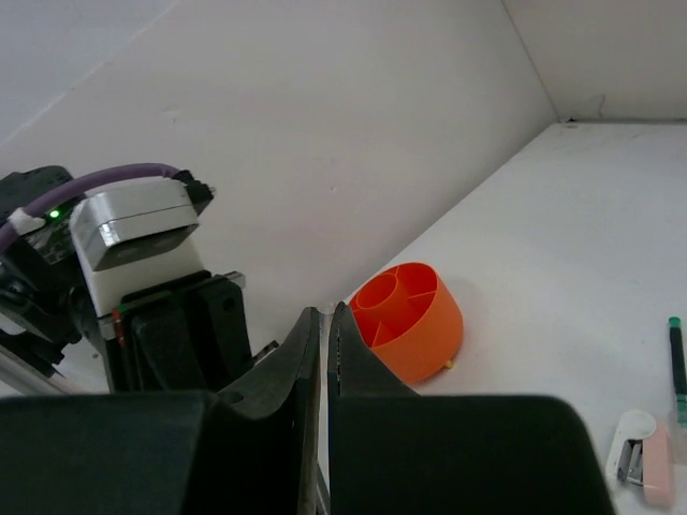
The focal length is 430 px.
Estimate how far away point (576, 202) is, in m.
0.612
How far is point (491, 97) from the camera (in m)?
0.813
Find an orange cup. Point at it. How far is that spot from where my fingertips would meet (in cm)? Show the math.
Where the fingertips would meet: pixel (330, 315), depth ≈ 14.9 cm
Orange cup: pixel (406, 313), depth ≈ 52.0 cm
Ahead = object depth - fingertip depth = 52.0 - 14.9 = 37.1 cm
Right of the fingertips ≈ 7.9 cm
Down from the fingertips ≈ 4.6 cm
Straight-line distance = sqrt(ahead^2 + right^2 + down^2) = sqrt(37.1^2 + 7.9^2 + 4.6^2) = 38.2 cm
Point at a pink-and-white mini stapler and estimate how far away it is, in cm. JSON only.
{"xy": [640, 458], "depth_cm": 32.0}
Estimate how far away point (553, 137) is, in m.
0.787
